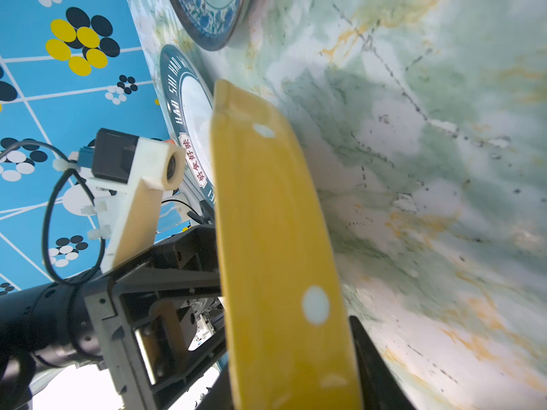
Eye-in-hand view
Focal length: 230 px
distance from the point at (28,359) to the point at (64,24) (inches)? The distance is about 18.3 in.
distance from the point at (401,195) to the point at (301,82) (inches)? The distance is about 3.1 in.
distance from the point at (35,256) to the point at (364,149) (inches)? The distance is about 28.1 in.
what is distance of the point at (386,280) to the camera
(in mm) The point at (386,280) sits about 127 mm away.
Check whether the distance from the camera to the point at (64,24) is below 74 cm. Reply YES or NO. YES
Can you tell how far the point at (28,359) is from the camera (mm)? About 163 mm.
